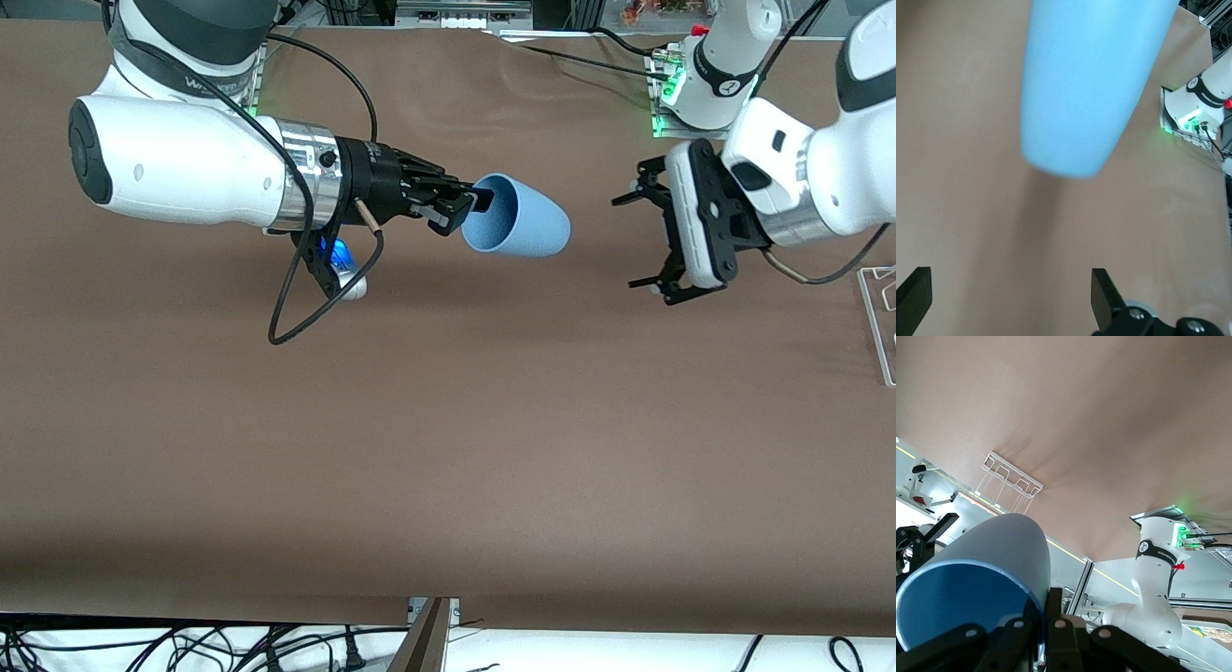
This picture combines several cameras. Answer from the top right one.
axial distance tip to the cup seen at (1088, 84) ... 5 cm
sideways offset of the cup seen at (1088, 84) from fingertips ... right 5 cm
